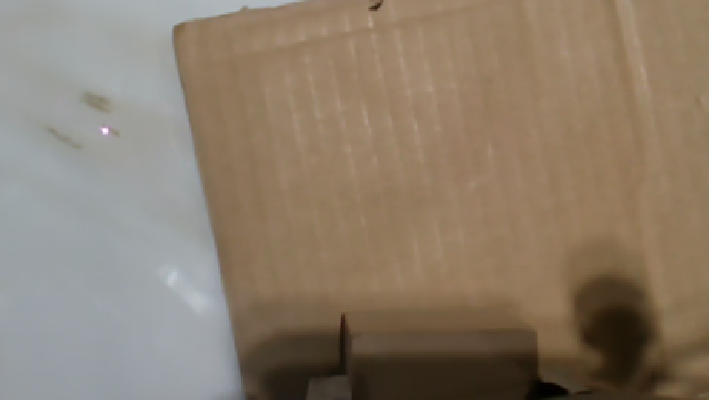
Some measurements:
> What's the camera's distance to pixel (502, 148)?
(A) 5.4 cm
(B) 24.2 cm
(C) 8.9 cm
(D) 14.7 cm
B
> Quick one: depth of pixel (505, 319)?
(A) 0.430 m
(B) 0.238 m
B
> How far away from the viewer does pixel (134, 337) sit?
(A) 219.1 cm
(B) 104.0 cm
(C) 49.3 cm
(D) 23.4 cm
D
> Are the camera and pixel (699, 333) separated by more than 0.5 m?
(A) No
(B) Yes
A
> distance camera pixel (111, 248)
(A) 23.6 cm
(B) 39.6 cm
A
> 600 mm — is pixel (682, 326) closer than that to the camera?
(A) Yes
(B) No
A
